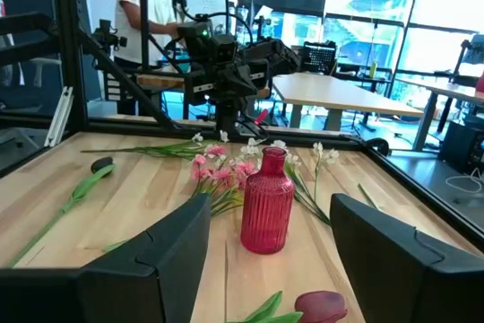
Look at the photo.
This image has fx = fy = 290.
Prompt: Suppose a robot drags the dark red bud a little to the left. Relative to the image, is that toward the centre or away from the centre?
Response: Toward the centre.

Prompt: Rotate this image 180 degrees: would the dark red bud then appear higher than the red vase?
Response: Yes.

Prompt: If I add a logo on one half, which half makes it overlap the dark red bud, right or left?
Response: Right.

Prompt: If each object's y is its pixel distance from the top edge of the image, which is farther from zero, the red vase or the dark red bud?
Response: The dark red bud.

